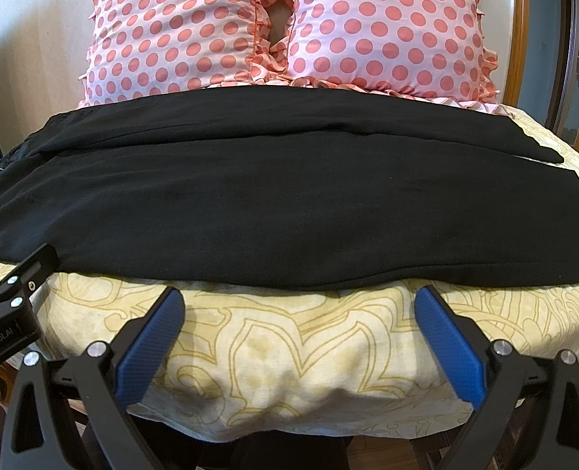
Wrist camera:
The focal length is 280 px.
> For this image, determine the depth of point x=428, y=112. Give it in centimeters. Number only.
30.0
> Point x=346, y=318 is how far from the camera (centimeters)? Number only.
10.6
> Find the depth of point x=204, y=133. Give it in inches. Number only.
10.0
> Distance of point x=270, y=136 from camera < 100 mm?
no
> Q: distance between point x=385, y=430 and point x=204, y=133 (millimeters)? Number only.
283
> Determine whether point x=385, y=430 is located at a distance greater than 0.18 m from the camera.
no
